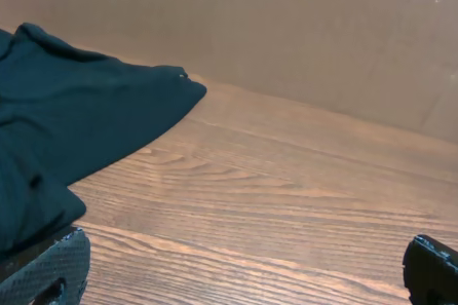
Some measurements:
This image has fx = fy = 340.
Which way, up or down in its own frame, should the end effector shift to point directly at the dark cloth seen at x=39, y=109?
down
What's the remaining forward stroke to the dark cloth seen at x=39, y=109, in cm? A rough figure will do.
27
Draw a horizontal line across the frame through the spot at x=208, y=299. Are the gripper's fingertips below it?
no
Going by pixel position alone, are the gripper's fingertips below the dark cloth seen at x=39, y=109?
yes
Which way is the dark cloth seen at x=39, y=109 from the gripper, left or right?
left
